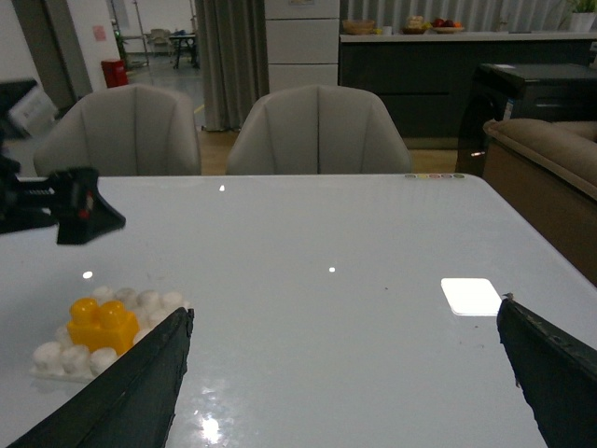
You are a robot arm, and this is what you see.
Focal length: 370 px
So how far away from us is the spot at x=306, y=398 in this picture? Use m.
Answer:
That's 0.371 m.
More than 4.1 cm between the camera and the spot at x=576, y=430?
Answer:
Yes
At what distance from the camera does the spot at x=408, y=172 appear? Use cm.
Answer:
The camera is 91.8 cm from the spot at x=408, y=172.
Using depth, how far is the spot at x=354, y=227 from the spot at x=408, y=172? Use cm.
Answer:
Roughly 32.7 cm.
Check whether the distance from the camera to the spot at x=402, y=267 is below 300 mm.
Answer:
No
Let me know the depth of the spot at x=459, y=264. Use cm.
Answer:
Approximately 56.9 cm.
